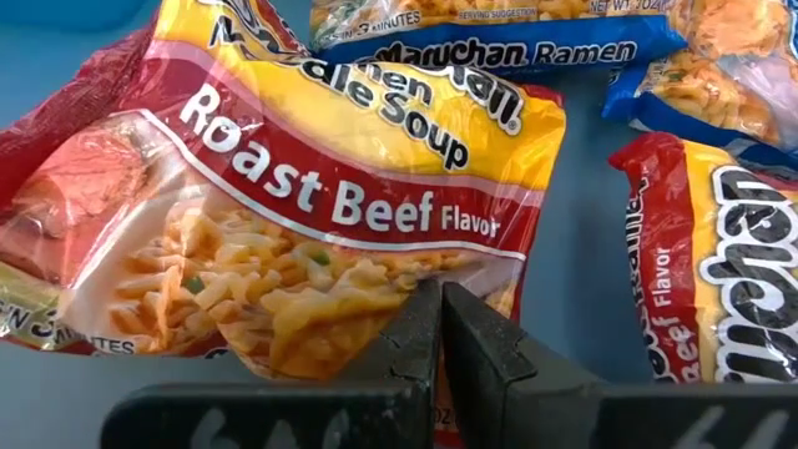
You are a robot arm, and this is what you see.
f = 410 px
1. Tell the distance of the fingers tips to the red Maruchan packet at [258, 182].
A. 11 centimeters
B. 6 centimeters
B.
